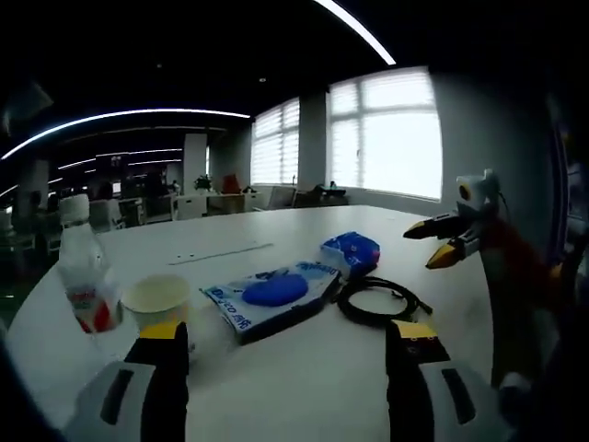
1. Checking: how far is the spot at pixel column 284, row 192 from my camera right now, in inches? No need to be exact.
about 110 in
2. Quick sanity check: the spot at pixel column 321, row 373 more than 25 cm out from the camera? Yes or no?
no
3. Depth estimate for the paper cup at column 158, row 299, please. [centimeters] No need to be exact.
about 13 cm
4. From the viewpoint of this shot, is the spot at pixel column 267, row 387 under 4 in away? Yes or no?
no
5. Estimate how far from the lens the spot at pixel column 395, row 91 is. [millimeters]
about 1723 mm
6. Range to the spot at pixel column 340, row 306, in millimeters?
about 268 mm
